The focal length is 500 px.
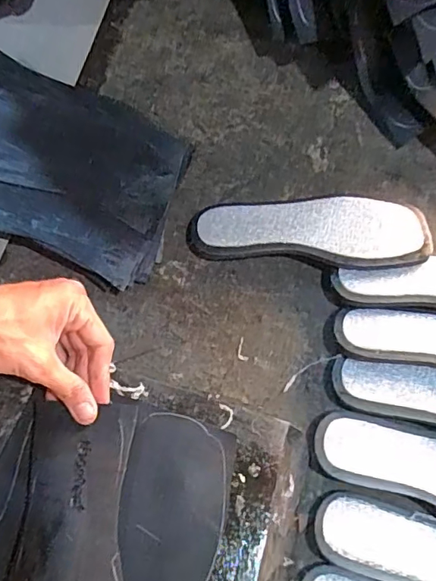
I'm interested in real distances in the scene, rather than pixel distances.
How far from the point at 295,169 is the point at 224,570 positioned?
0.41m

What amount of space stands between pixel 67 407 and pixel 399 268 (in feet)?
1.10

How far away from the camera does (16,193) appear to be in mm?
510

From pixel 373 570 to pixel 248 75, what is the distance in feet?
1.79

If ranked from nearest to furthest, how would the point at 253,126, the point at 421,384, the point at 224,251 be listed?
the point at 421,384 < the point at 224,251 < the point at 253,126

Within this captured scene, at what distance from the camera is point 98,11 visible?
620 mm

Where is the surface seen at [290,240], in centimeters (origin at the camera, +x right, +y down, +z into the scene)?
(7.2, -4.9, 50.5)

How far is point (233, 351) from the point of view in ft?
1.61

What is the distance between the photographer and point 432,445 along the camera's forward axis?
0.44m

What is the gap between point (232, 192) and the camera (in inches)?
21.70

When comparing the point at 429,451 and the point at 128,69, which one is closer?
the point at 429,451

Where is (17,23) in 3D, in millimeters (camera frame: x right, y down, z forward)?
(-243, -320, 613)

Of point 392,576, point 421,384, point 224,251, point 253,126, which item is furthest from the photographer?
point 253,126

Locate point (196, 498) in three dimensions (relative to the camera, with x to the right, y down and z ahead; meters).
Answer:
(-0.018, 0.168, 0.391)

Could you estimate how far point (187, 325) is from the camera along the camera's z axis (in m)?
0.50

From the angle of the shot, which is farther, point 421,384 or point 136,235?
point 136,235

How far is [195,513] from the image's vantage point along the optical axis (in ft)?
1.27

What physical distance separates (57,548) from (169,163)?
15.28 inches

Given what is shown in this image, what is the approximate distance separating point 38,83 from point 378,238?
40.9 centimetres

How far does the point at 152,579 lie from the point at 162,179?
14.98 inches

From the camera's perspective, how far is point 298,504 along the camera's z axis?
1.434ft

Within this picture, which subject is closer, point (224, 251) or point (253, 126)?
point (224, 251)

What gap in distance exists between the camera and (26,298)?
1.187 ft
